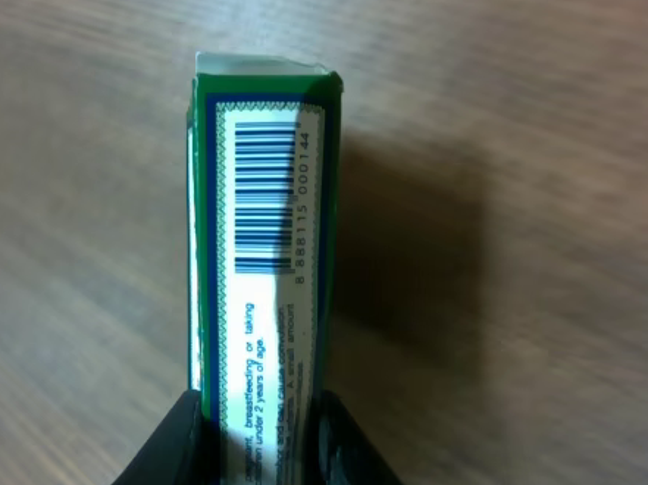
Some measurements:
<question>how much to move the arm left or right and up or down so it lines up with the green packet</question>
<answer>Right 0.1 cm, then up 5.9 cm</answer>
